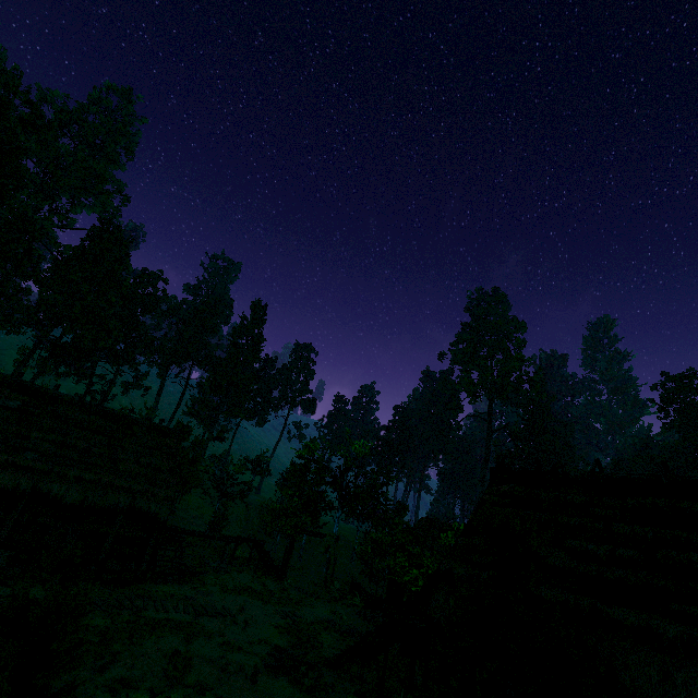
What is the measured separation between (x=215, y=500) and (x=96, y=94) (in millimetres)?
69944

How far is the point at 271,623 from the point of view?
15.7 m

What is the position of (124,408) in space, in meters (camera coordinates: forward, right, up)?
(49.62, -31.87, -8.45)

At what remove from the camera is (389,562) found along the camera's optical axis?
24.3 meters

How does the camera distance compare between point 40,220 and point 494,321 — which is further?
point 494,321

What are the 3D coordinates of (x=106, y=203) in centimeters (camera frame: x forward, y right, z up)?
(5312, -3694, 2216)

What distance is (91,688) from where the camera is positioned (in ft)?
29.2

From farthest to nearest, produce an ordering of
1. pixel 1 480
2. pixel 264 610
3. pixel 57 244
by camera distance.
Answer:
1. pixel 57 244
2. pixel 264 610
3. pixel 1 480

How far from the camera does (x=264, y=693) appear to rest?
10242 millimetres

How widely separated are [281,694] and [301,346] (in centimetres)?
6385

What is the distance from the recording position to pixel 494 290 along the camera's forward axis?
7388 cm

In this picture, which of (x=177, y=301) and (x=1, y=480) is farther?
(x=177, y=301)

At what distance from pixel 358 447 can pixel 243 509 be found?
20801 millimetres

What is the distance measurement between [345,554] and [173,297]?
5091 cm

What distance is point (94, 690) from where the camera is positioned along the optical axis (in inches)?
349

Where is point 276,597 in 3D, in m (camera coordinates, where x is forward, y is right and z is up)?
(20.06, -4.17, -14.26)

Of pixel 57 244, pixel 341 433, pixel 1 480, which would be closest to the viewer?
pixel 1 480

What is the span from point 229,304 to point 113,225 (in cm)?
2631

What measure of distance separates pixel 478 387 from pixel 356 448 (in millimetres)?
32189

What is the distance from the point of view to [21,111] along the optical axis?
127ft

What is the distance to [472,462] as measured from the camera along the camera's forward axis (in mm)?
70938

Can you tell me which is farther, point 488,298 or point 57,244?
point 488,298

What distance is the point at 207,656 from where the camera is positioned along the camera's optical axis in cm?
1145
